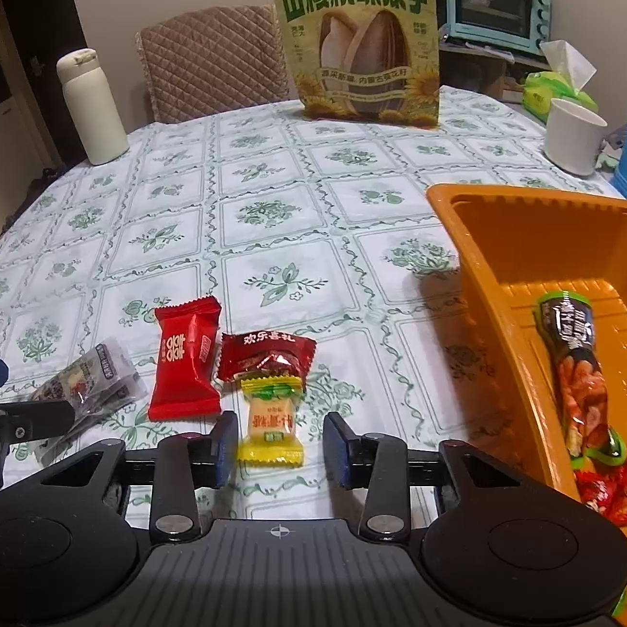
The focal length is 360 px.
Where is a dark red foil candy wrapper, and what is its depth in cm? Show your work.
Position in the image: (265, 358)
Endpoints: (220, 355), (312, 360)
Span in pixels = sqrt((312 - 220)^2 + (360 - 355)^2) = 92 px
Physical span: about 5.2 cm
Depth = focal length * physical span / span in pixels = 360 * 5.2 / 92 = 20.3 cm
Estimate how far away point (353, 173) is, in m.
0.325
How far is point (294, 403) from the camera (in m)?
0.184
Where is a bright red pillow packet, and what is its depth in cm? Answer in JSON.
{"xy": [183, 356], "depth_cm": 18.3}
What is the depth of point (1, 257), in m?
0.347
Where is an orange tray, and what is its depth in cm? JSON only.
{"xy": [517, 271], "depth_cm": 20.8}
